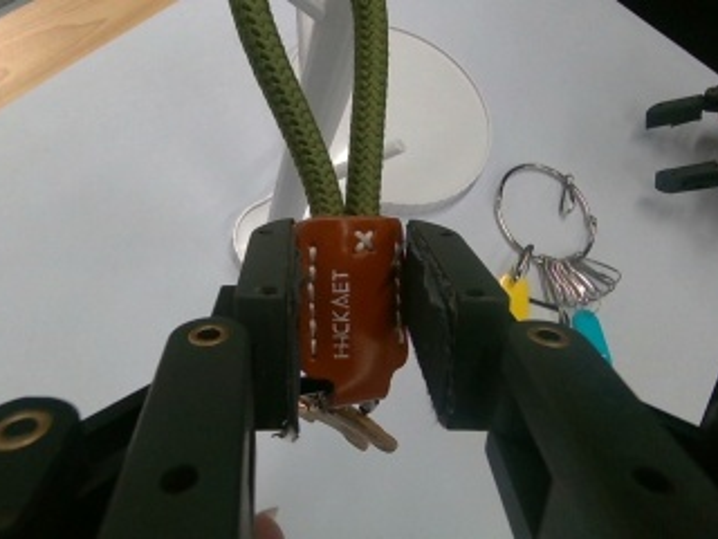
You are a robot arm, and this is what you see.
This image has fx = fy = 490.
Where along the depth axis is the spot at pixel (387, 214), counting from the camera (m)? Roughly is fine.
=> Around 0.35 m.
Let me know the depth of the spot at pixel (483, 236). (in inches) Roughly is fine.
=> Looks like 15 in.
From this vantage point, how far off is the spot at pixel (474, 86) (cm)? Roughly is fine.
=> 41 cm or so.
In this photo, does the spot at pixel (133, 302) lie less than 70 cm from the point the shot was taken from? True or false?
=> true
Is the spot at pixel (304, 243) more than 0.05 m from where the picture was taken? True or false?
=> true
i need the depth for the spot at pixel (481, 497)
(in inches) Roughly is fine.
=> It's about 12 in away.
